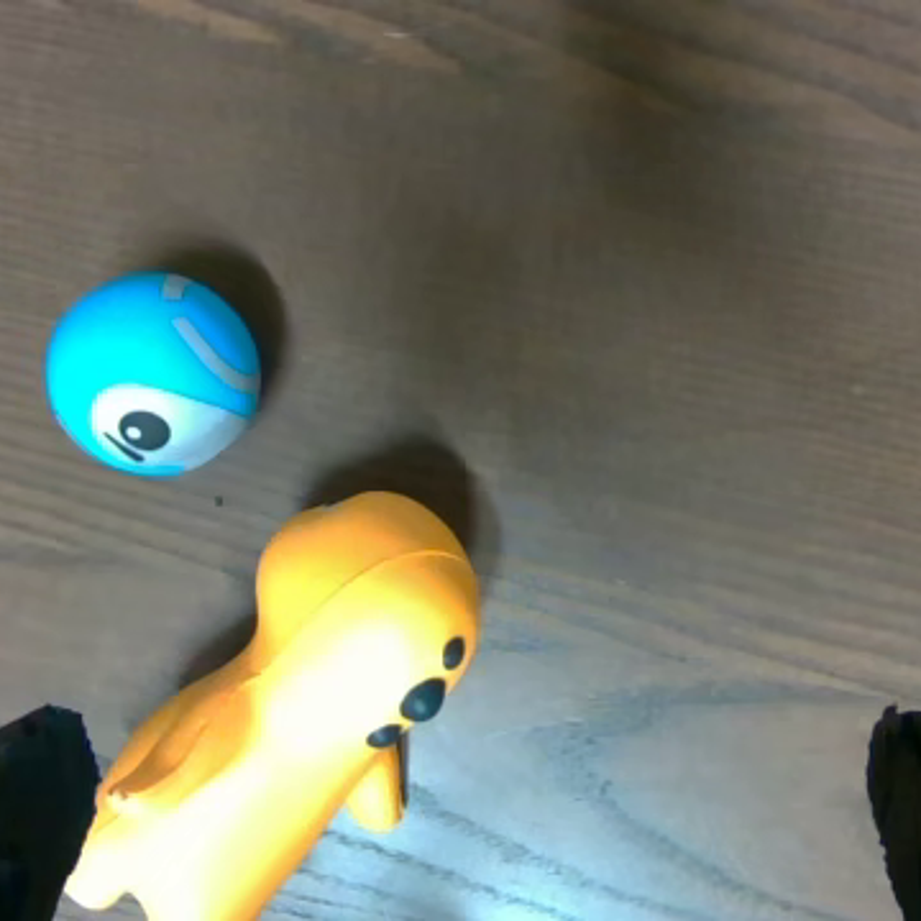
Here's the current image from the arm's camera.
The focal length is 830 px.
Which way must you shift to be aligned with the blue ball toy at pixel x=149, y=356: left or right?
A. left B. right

A

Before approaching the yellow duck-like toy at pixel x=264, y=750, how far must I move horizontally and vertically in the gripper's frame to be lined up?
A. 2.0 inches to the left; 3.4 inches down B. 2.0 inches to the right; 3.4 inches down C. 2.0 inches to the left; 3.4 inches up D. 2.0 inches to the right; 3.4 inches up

A

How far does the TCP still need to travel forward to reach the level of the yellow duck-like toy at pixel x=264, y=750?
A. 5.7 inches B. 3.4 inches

B

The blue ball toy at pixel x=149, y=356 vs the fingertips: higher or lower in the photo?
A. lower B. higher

B

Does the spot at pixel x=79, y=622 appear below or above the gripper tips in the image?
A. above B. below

A

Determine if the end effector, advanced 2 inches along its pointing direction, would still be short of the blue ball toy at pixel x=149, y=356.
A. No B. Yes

B

